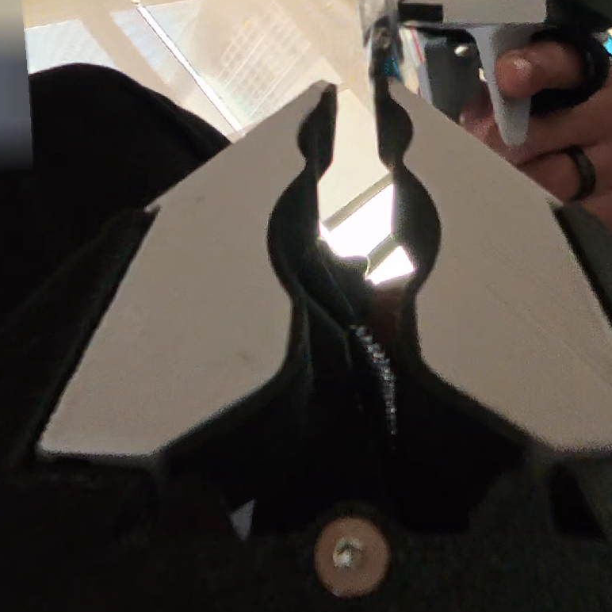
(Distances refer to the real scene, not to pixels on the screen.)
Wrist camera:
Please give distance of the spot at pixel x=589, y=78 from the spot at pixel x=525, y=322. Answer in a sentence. The distance separating the spot at pixel x=589, y=78 and the spot at pixel x=525, y=322 is roughly 204 mm.
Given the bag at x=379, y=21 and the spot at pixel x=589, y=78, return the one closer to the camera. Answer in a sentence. Of the bag at x=379, y=21 and the spot at pixel x=589, y=78, nearest the camera position is the bag at x=379, y=21.
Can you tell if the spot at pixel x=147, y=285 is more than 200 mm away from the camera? no
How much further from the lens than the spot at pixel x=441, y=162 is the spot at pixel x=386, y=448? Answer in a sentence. The front-to-back separation from the spot at pixel x=441, y=162 back to the spot at pixel x=386, y=448 is 310 mm.
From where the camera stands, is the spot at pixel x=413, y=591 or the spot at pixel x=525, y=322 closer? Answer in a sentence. The nearer to the camera, of the spot at pixel x=413, y=591 and the spot at pixel x=525, y=322, is the spot at pixel x=413, y=591.
